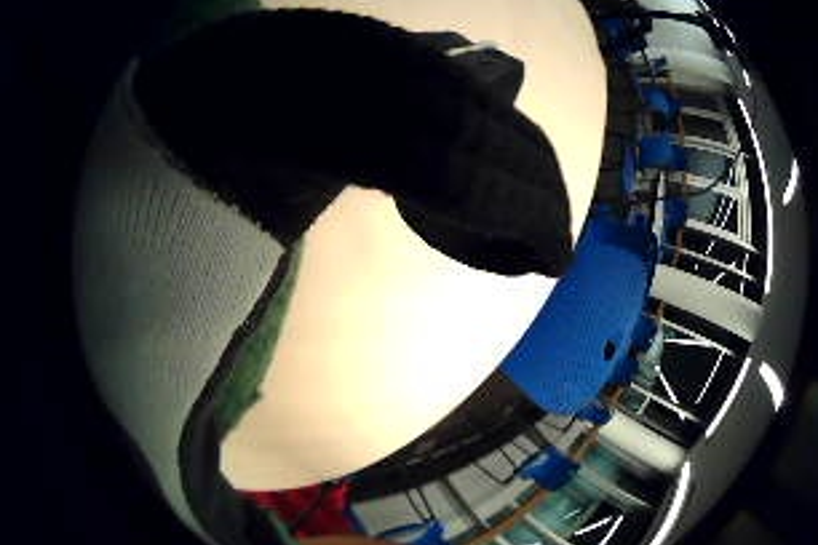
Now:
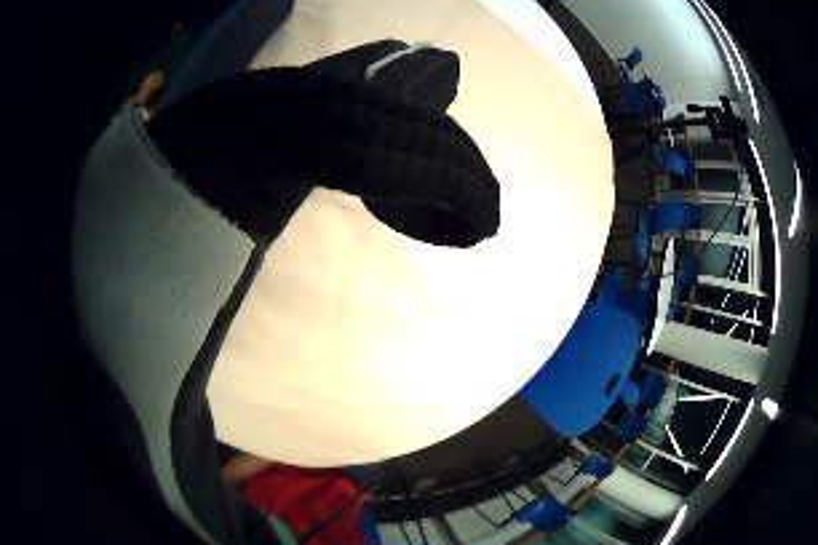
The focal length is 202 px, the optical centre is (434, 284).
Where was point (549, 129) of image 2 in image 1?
out of view
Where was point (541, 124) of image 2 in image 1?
out of view
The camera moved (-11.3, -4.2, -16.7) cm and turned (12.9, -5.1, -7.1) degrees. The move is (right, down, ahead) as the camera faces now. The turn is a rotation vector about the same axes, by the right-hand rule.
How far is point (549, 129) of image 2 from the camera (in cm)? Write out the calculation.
In image 1: out of view, so can't triangulate
Depth ~ 21.7 cm
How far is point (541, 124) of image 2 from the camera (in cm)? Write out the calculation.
In image 1: out of view, so can't triangulate
Depth ~ 21.0 cm
